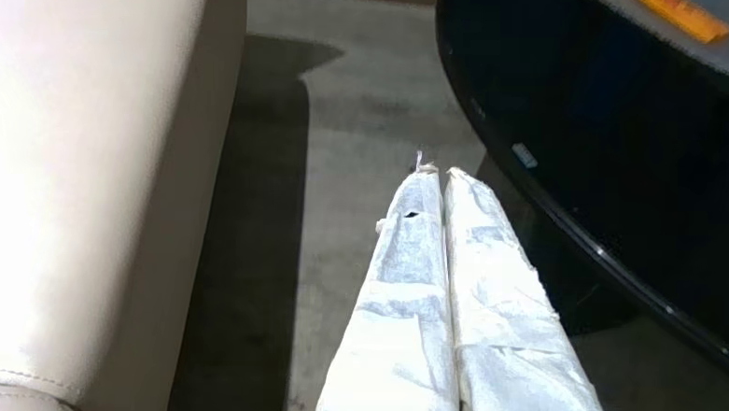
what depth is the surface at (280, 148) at I'd say 110.0 centimeters.
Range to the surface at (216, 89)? I'd estimate 71.5 centimeters.
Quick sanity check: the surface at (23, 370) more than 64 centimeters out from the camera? No
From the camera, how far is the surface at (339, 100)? Its depth is about 122.3 centimeters.
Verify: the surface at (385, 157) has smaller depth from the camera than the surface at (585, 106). No
